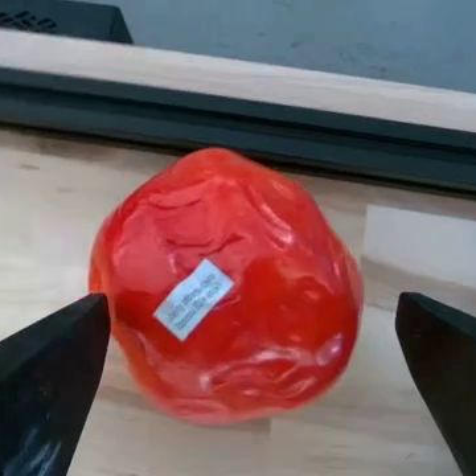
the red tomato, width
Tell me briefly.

The red tomato is roughly 6.3 cm across.

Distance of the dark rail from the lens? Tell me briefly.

From the viewpoint of this photo, the dark rail is 16.1 cm away.

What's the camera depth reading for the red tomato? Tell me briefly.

From the lens, the red tomato is about 10.5 cm away.

